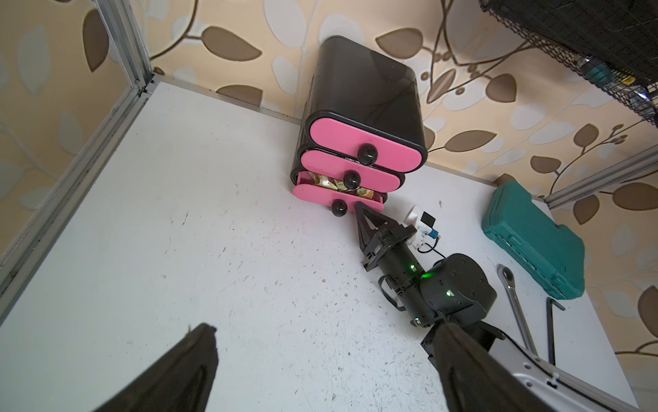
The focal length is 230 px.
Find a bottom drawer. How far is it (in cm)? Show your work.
Pixel: (307, 192)
Endpoints: (297, 183), (382, 208)
Apparent size = √((382 − 297)² + (208 − 183)²) = 89 px
Real size ≈ 16.9 cm
Distance = focal length × real size / apparent size = 230 × 16.9 / 89 = 43.7 cm
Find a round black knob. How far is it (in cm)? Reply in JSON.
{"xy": [366, 155], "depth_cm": 33.0}
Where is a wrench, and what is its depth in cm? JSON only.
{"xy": [506, 276], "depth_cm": 52.2}
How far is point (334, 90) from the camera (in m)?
0.33
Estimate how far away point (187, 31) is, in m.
0.42
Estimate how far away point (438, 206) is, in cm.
56.3
